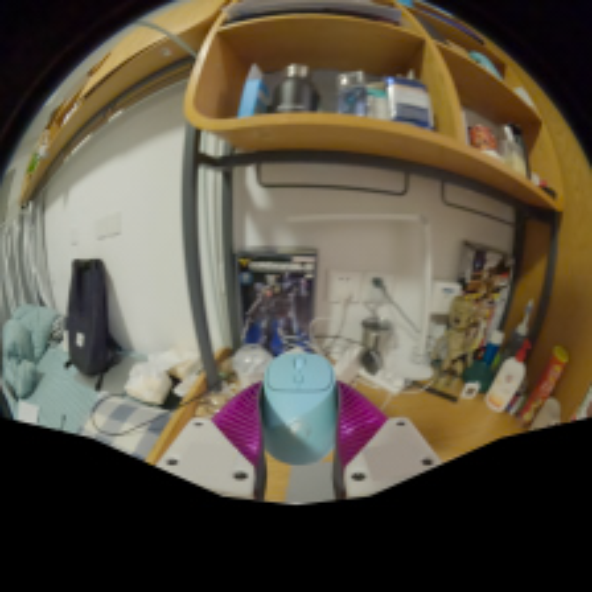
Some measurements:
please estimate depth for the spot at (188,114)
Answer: I'd estimate 9.7 inches.
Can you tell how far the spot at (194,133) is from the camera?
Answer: Maybe 11.9 inches.
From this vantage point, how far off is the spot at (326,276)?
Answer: Looks like 23.8 inches.
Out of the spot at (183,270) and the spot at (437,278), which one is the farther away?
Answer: Probably the spot at (183,270).
